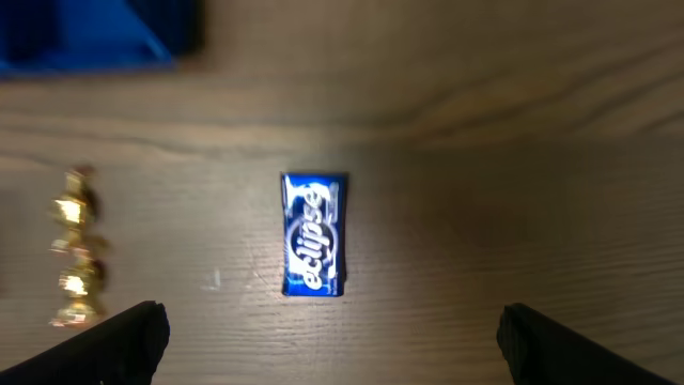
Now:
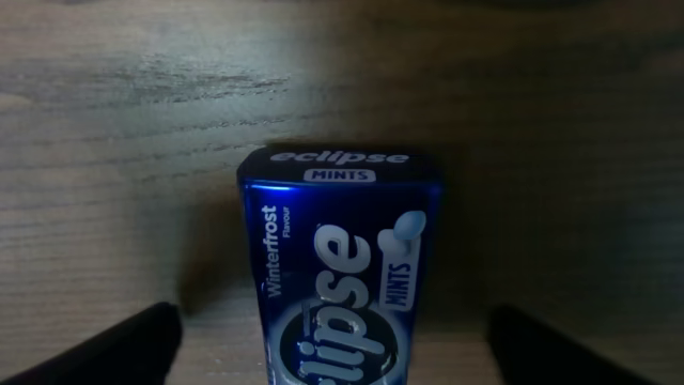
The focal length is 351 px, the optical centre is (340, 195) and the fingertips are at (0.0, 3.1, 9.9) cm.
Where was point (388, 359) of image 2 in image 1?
[331, 246]
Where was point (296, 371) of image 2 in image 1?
[295, 252]
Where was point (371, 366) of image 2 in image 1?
[324, 250]
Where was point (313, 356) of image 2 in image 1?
[302, 245]
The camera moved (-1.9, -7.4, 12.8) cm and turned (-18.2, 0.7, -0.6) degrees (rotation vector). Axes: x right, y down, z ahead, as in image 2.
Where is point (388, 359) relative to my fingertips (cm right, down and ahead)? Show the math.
Match in image 1: (331, 246)
Lens distortion: small
Without the rotation = (331, 246) rotated by (18.2, -0.7, 0.6) degrees = (327, 133)
Parallax in y = 133 - 359 = -226 px
Pixels from centre = 133 - 195 = -62 px
Depth = (focal length · move down - pixels from centre · move ahead) / parallax = (351 · (-7.4) - (-62) · 12.8) / (-226) = (-2597.4 - (-793.6)) / (-226) = -1803.8 / (-226) = 8.0 cm
Right of the camera = (x - centre x) · depth / focal length = (388 - 340) · 8.0 / 351 = 1.1 cm
Down from the camera = (y - centre y) · depth / focal length = (359 - 195) · 8.0 / 351 = 3.7 cm
Offset = (right, down, depth) - fingertips = (1.1, 3.7, 8.0) - (0.0, 3.1, 9.9) = (1.1, 0.6, -1.9) cm
Between the fingers? yes
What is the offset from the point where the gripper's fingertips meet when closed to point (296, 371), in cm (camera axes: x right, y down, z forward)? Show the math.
Match in image 1: (295, 252)
Lens distortion: small
Without the rotation = (295, 252) rotated by (18.2, -0.7, 0.6) degrees = (291, 139)
Parallax in y = 139 - 371 = -232 px
Pixels from centre = 139 - 195 = -56 px
Depth = (focal length · move down - pixels from centre · move ahead) / parallax = (351 · (-7.4) - (-56) · 12.8) / (-232) = (-2597.4 - (-716.8)) / (-232) = -1880.6 / (-232) = 8.1 cm
Right of the camera = (x - centre x) · depth / focal length = (296 - 340) · 8.1 / 351 = -1.0 cm
Down from the camera = (y - centre y) · depth / focal length = (371 - 195) · 8.1 / 351 = 4.1 cm
Offset = (right, down, depth) - fingertips = (-1.0, 4.1, 8.1) - (0.0, 3.1, 9.9) = (-1.0, 1.0, -1.8) cm
Between the fingers? yes
